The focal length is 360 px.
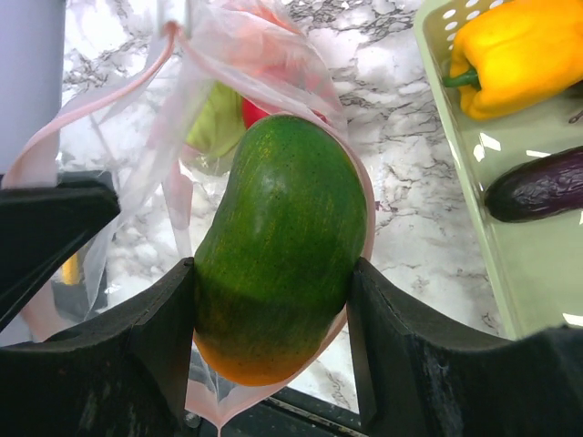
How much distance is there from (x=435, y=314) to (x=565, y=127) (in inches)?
10.46

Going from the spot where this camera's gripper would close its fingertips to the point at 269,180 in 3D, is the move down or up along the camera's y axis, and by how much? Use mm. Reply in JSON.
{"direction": "up", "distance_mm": 32}

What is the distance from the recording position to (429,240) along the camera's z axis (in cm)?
31.8

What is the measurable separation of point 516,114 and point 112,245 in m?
0.513

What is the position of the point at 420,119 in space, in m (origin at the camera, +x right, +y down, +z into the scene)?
(0.112, -0.091, 0.317)

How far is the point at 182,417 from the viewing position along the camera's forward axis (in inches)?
4.57

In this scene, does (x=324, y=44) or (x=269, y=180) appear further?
(x=324, y=44)

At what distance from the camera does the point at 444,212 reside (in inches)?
12.23

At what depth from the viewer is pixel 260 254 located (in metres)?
0.112

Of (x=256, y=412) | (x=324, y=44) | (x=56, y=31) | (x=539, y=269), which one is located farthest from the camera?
(x=56, y=31)

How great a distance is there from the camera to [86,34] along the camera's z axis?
0.524 meters

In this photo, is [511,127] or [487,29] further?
[511,127]

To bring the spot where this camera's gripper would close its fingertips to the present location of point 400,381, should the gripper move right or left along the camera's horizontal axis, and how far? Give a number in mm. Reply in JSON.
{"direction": "right", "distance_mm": 31}

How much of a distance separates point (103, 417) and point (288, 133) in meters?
0.087

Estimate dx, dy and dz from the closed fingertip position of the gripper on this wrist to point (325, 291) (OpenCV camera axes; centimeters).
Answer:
(1.6, 0.4, -2.8)

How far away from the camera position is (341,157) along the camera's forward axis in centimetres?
11.8

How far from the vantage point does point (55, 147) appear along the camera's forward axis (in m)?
0.116

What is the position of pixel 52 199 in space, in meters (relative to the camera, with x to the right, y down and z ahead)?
(-0.079, -0.007, 0.116)

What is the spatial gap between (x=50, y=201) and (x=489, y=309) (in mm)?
315

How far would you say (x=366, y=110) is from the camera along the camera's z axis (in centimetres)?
33.8

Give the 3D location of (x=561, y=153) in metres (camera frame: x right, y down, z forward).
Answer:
(0.184, -0.047, 0.243)

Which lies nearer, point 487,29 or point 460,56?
point 487,29

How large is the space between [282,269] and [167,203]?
1.242ft

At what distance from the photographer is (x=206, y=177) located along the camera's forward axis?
42.6cm

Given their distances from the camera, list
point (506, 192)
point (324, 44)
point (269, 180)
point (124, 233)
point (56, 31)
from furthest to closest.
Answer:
point (56, 31), point (124, 233), point (324, 44), point (506, 192), point (269, 180)

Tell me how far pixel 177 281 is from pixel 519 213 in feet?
0.798

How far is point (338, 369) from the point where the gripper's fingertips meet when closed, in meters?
0.256
